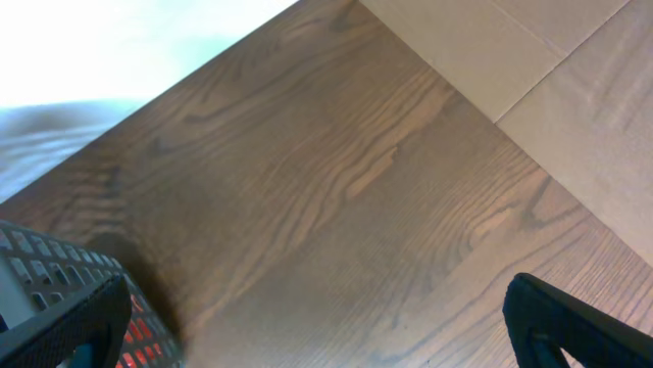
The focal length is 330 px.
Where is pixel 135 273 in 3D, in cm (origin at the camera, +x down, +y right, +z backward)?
(13.5, -28.1, -49.1)

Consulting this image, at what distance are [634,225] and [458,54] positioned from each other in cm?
35.2

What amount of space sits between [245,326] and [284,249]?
0.12 metres

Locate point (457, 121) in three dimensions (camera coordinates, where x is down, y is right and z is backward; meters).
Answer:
(-0.103, 0.225, -0.554)

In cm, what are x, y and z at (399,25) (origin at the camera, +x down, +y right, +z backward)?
(-27.6, 13.3, -57.8)

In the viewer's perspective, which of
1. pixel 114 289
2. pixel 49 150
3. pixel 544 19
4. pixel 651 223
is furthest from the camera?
pixel 49 150

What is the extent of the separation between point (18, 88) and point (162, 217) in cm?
23.7

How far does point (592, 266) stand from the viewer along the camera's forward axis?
1.612 ft

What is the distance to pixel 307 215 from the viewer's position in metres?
0.51

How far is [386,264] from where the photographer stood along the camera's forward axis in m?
0.49

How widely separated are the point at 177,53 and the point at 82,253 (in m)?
0.33

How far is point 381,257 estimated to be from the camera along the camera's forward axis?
19.53 inches

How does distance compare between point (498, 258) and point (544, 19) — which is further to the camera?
point (498, 258)

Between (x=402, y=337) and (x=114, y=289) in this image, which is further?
(x=402, y=337)

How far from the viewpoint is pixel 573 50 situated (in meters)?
0.38

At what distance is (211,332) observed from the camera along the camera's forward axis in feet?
1.54

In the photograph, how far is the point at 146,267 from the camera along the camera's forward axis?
0.49m

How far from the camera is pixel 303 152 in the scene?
0.54 m

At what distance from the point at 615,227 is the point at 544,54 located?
11.62 inches

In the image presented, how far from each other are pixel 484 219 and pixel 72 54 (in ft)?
2.02

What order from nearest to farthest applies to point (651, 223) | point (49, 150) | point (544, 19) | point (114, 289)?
point (114, 289) → point (544, 19) → point (651, 223) → point (49, 150)

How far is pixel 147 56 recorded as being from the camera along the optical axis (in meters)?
0.49

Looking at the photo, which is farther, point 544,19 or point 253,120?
point 253,120
